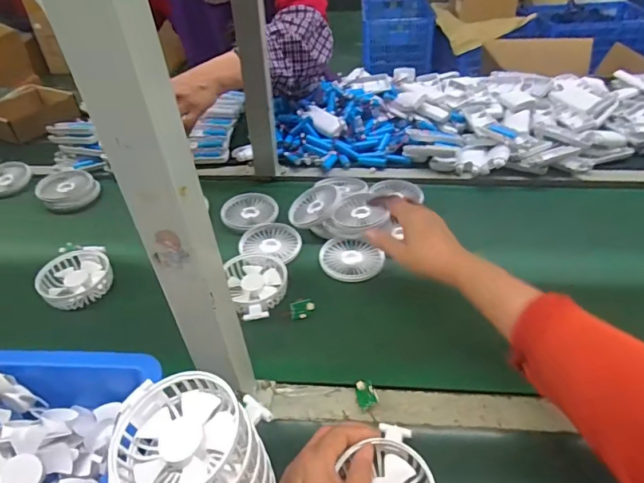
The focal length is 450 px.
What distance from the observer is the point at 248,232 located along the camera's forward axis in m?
0.667

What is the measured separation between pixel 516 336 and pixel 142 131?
0.342m

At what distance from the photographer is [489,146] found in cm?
77.3

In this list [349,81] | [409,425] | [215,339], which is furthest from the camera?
[349,81]

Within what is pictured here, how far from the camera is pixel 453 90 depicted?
2.927ft

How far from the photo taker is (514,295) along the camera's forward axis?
1.369 ft

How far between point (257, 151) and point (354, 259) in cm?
26.3

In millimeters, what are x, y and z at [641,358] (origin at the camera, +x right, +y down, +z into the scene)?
(227, 83, 321)

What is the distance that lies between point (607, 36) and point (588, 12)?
266 millimetres

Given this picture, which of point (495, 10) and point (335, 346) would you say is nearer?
point (335, 346)

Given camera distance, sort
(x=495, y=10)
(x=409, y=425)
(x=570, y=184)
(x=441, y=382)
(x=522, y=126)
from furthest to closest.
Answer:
1. (x=495, y=10)
2. (x=522, y=126)
3. (x=570, y=184)
4. (x=441, y=382)
5. (x=409, y=425)

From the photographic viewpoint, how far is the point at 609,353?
0.336 m

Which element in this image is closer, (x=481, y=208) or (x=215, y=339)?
(x=215, y=339)

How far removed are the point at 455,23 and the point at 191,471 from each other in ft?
7.930

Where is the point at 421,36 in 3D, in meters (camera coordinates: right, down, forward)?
(0.522, -1.076, 2.372)

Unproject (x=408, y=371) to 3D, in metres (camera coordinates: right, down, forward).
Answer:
(0.120, 0.180, 0.627)

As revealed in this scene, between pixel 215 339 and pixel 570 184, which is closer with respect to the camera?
pixel 215 339

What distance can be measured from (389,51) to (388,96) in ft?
5.642

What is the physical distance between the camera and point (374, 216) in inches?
26.13

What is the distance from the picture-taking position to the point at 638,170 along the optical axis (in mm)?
760

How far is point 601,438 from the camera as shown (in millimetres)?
340

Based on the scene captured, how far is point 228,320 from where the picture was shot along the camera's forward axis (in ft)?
1.287

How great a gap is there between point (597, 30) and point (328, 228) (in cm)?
216.2
